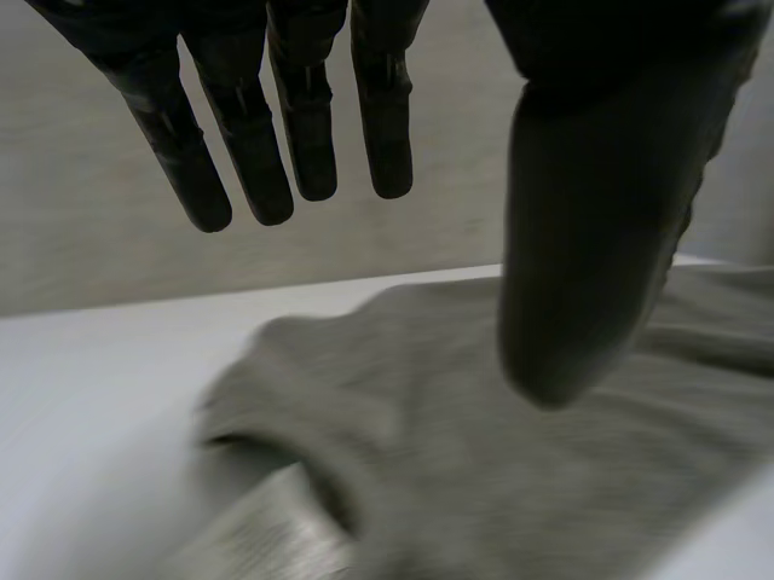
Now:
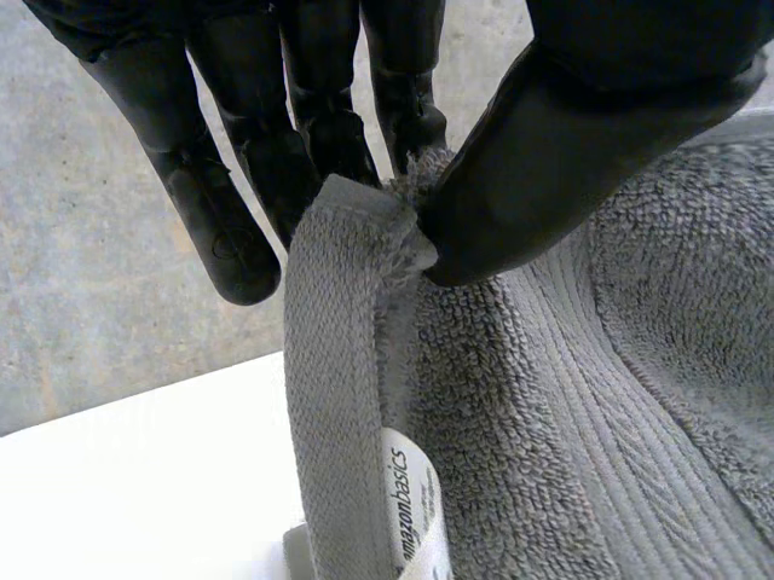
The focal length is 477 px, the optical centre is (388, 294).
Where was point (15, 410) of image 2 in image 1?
out of view
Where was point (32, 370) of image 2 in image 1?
out of view
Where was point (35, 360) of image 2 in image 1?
out of view
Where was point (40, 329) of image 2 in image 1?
out of view
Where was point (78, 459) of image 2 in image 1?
out of view
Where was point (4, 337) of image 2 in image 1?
out of view
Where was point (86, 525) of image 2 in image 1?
out of view
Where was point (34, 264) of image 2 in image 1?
out of view
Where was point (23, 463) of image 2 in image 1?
out of view
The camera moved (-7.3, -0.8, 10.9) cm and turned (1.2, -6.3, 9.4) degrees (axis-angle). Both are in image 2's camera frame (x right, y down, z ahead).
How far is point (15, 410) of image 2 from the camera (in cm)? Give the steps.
Match in image 1: out of view, so can't triangulate
Depth ≈ 46.9 cm
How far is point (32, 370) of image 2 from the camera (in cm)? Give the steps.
Match in image 1: out of view, so can't triangulate
Depth ≈ 46.8 cm
